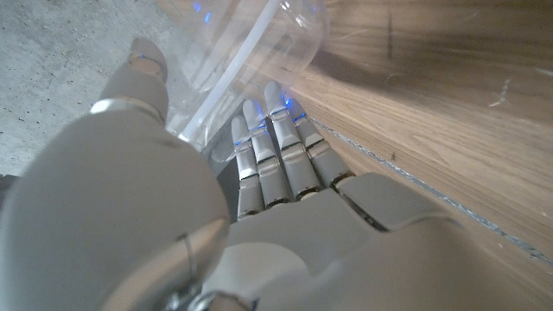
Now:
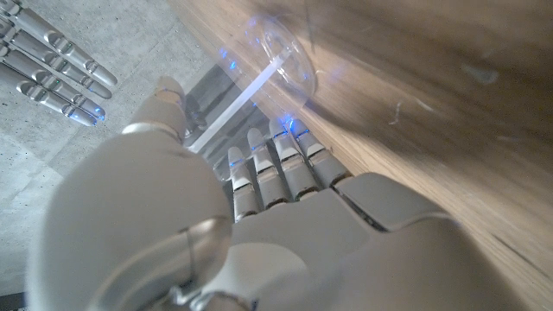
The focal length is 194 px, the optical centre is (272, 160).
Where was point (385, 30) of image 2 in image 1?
[497, 11]
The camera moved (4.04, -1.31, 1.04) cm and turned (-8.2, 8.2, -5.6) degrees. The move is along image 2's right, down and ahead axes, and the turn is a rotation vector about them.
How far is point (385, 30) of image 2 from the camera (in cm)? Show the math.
Same point in image 1: (497, 11)
Lens distortion: small, but non-square pixels can throw off triangulation
Estimated depth ≈ 6.8 cm
